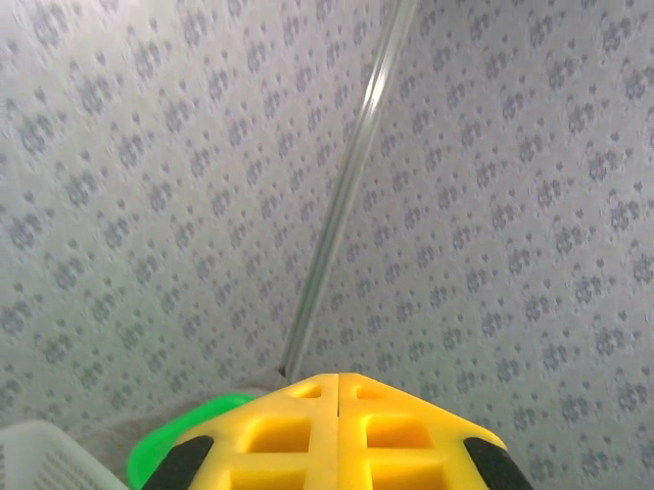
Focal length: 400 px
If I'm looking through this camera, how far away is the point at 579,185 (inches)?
26.1

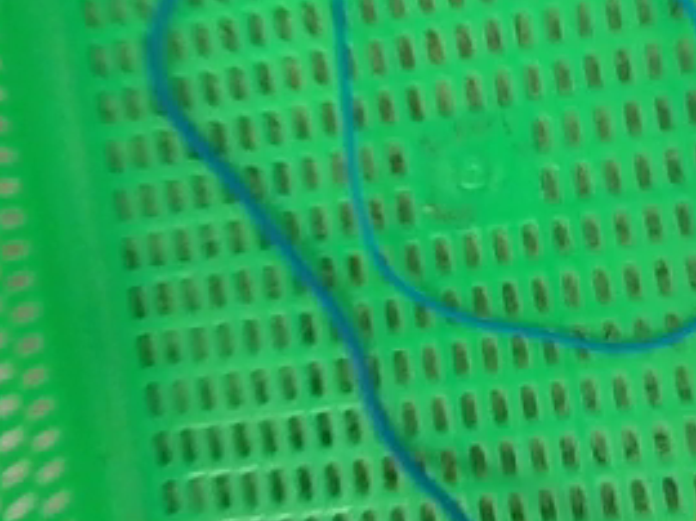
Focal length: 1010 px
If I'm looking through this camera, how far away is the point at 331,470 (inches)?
9.5

